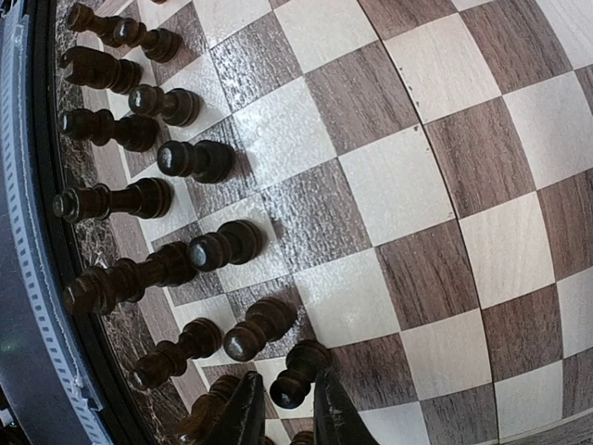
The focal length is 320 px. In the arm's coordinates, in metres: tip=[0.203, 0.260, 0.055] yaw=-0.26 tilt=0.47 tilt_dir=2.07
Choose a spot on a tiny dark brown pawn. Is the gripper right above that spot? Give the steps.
Tiny dark brown pawn: at (271, 317)
Going straight down, the gripper lands at: (289, 384)
Offset right in the image ≈ -0.010 m
Offset up in the image ≈ 0.019 m
Image right, in the arm's axes = (cos(yaw), sin(yaw)) = (cos(-0.26), sin(-0.26)) = (0.966, -0.257)
Image up, in the arm's axes = (-sin(yaw), cos(yaw)) = (0.257, 0.966)
Move = offset right × image right + offset up × image up = -0.010 × (0.966, -0.257) + 0.019 × (0.257, 0.966) = (-0.005, 0.021) m
Goal = tip + move = (0.203, 0.260) + (-0.005, 0.021) = (0.198, 0.281) m
Distance to move = √((-0.005)² + 0.021²) = 0.022 m
Lined up (within 0.02 m)? 0.022 ≥ 0.02, so no
